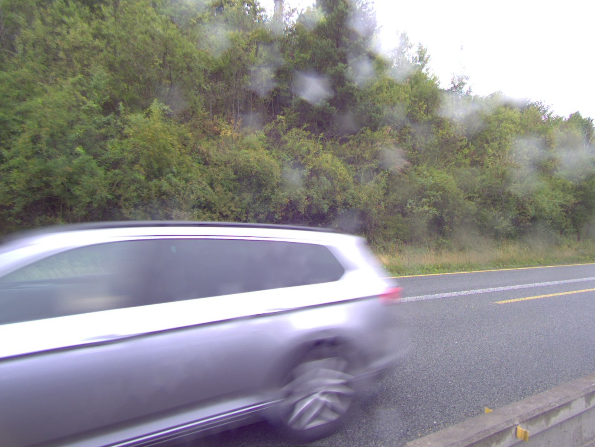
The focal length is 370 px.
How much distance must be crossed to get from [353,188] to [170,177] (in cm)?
709

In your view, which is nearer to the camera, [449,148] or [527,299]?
[527,299]

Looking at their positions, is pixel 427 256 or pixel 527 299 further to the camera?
pixel 527 299

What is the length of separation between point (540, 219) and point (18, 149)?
993 inches

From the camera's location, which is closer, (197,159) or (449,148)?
(197,159)

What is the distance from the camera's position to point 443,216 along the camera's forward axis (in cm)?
1790

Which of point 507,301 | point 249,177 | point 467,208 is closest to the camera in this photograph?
point 507,301

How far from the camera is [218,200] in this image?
12.5 m

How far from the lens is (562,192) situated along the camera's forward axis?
25.4m

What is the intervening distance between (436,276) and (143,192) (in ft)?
31.8

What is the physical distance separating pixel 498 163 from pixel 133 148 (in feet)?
63.0

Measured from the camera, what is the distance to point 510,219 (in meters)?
21.5

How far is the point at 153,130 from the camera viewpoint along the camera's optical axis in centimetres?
1090

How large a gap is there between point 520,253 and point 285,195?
1124cm

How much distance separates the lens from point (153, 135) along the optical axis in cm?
1086

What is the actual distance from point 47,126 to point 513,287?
494 inches

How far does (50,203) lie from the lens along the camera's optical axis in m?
11.4

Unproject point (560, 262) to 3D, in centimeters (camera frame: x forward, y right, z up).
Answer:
(1596, 1170, -164)

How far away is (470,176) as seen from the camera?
68.4ft

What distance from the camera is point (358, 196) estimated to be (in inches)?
571

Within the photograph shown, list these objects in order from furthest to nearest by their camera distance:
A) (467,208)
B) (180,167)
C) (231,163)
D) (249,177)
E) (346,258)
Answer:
(467,208), (249,177), (231,163), (180,167), (346,258)

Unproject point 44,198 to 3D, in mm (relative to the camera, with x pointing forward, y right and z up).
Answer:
(11335, -7696, 729)

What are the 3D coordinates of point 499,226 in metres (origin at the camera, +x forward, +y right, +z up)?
(20.22, 11.32, -0.14)
